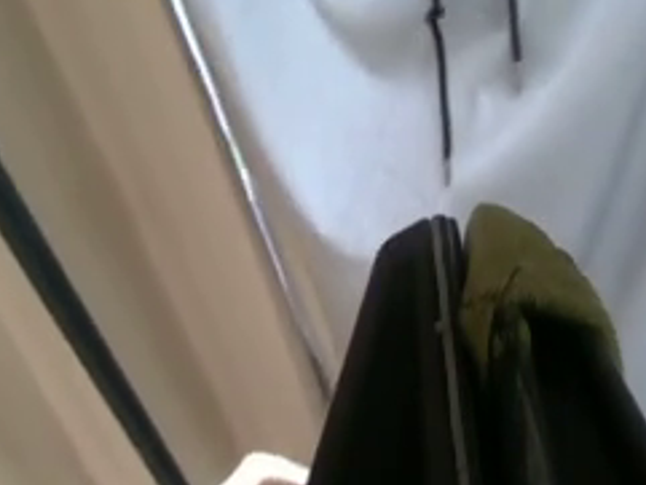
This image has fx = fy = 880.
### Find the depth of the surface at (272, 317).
Roughly 1.058 m.

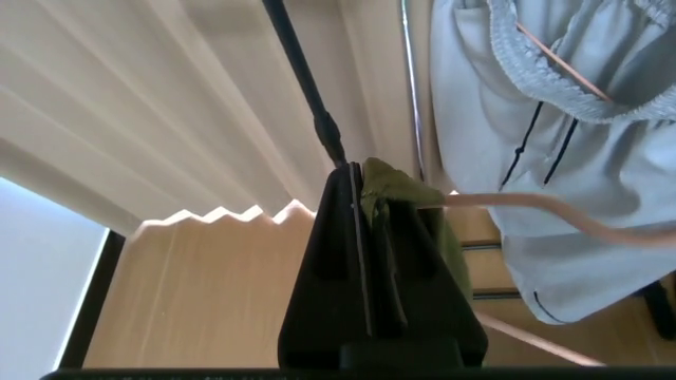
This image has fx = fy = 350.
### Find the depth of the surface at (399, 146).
Roughly 1.038 m.

